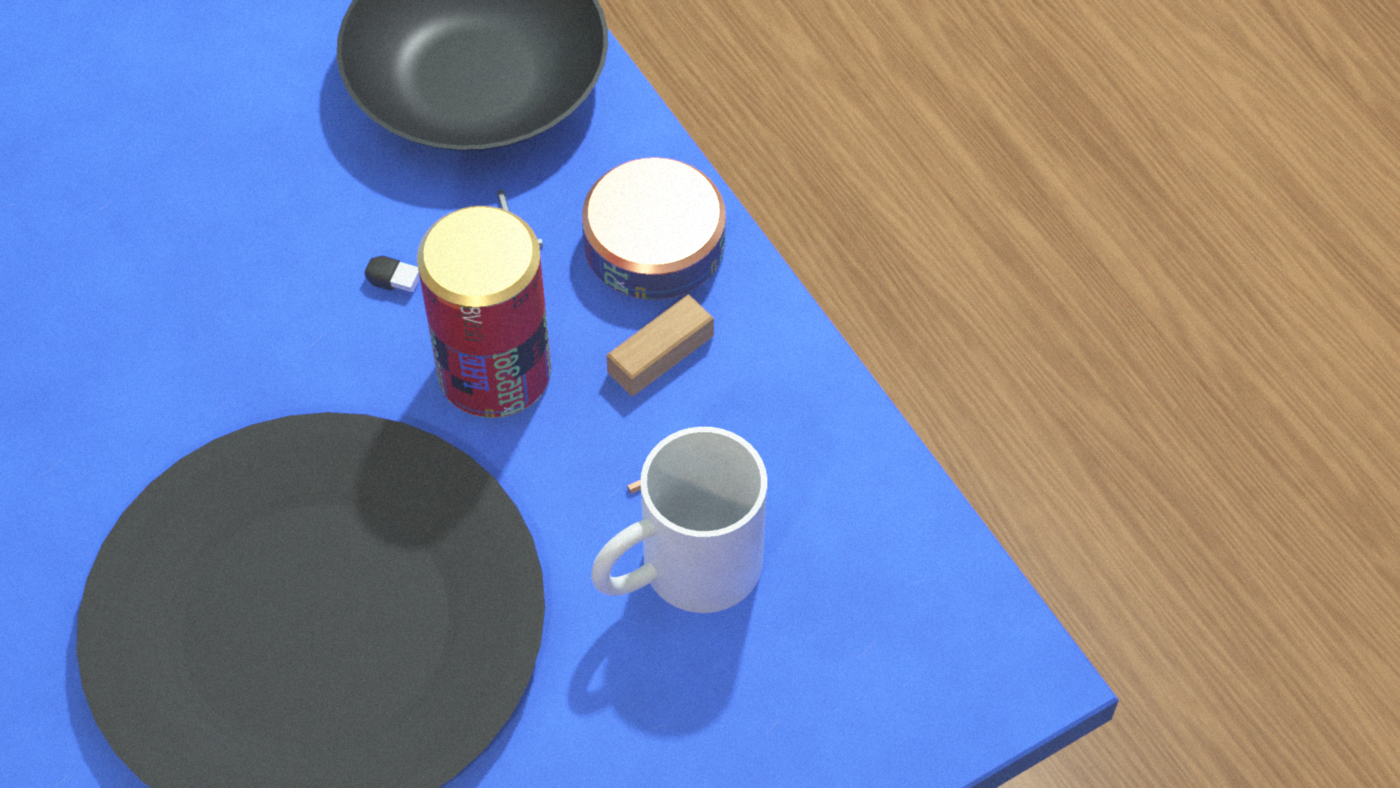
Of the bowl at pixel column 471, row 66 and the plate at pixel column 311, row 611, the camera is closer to the plate.
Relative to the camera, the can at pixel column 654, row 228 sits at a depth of 1.3 m.
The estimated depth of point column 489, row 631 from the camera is 1.2 m.
